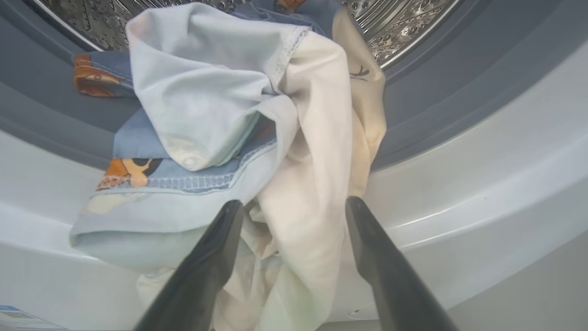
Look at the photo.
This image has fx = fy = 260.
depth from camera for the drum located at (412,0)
37.9 cm
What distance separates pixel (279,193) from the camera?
10.7 cm
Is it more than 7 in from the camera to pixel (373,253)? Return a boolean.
false
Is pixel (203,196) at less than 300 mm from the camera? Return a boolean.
true
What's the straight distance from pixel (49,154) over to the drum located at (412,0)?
46.7 cm
